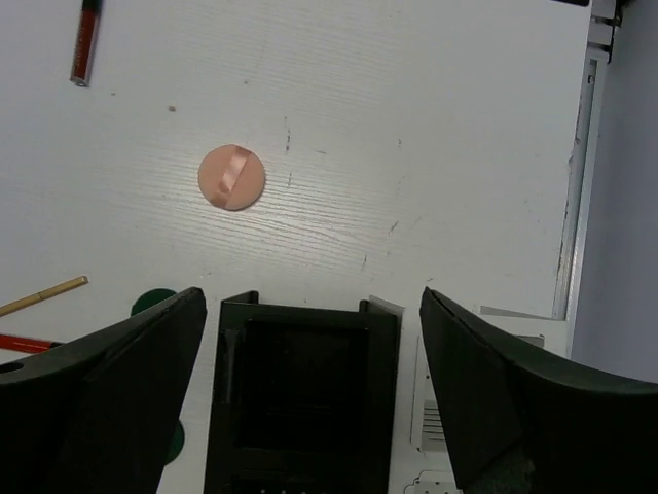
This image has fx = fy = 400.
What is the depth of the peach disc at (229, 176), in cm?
37.0
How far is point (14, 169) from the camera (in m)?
0.36
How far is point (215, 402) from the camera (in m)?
0.24
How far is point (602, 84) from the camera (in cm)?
42.1
